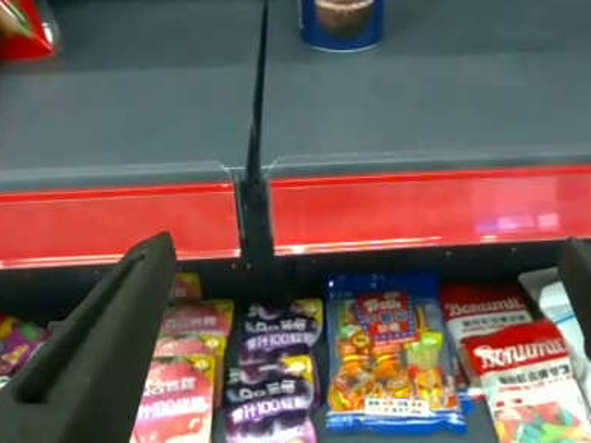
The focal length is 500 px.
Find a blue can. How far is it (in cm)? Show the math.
Position in the image: (341, 15)
Edges: (300, 22), (383, 22)
Size in the image = 383 - 300 = 83 px
Actual size ≈ 6.1 cm
Distance from the camera = focal length * actual size / size in the image = 500 * 6.1 / 83 = 36.7 cm
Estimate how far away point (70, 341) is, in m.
0.092
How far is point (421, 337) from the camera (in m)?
0.651
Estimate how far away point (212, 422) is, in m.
0.593
